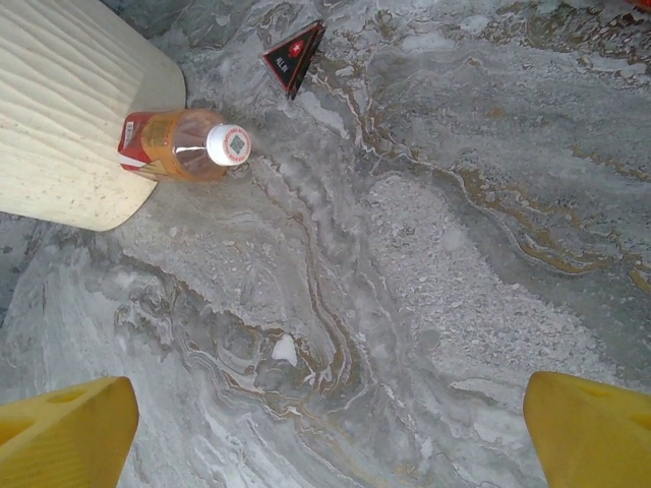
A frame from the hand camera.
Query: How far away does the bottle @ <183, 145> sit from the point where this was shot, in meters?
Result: 0.302
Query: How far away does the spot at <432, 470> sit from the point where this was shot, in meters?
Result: 0.188
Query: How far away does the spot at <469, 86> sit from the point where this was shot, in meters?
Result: 0.231
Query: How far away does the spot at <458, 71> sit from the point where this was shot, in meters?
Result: 0.237
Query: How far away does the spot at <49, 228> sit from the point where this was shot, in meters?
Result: 0.550
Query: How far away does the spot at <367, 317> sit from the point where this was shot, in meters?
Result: 0.230
